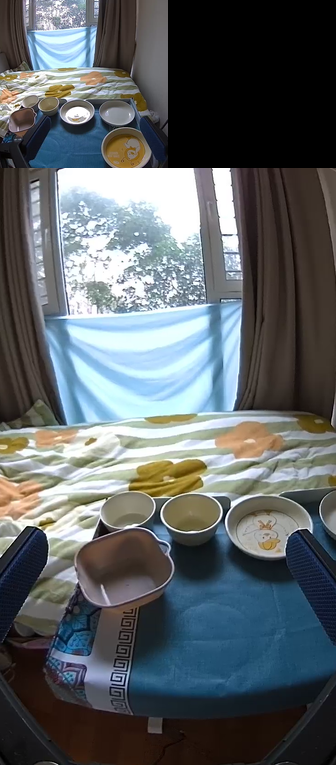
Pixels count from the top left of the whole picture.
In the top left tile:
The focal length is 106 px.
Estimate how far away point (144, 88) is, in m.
1.19
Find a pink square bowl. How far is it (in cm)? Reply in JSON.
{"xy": [21, 119], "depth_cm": 43.7}
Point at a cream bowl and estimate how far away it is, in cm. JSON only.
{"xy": [49, 105], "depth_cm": 53.3}
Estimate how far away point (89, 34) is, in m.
1.51
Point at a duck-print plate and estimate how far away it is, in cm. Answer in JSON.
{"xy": [77, 111], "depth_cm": 53.6}
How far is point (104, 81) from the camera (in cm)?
114.8
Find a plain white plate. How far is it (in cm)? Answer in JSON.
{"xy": [117, 112], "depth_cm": 53.0}
